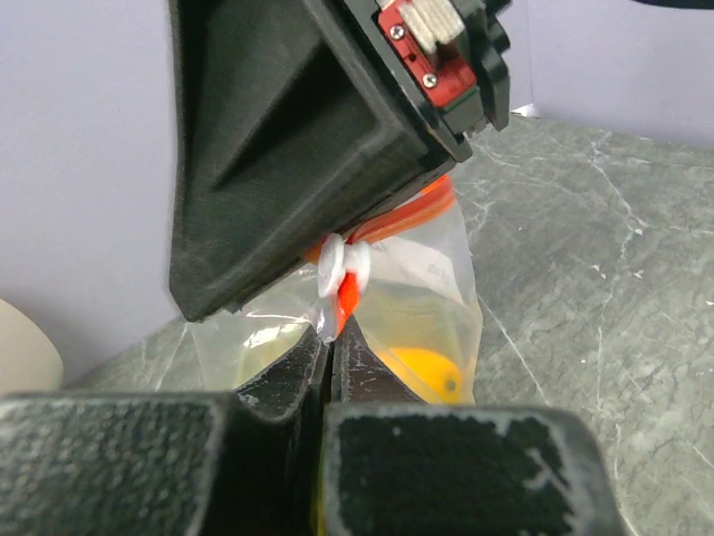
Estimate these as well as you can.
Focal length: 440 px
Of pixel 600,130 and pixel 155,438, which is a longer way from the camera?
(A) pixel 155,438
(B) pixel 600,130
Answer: B
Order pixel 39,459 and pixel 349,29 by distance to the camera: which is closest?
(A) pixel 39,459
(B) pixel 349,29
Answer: A
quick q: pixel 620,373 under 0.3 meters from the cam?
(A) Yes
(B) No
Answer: B
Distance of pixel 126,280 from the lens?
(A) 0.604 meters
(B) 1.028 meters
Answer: A
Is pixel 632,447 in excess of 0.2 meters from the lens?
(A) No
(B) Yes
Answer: B
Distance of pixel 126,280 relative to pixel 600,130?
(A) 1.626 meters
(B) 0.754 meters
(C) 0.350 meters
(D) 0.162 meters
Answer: B
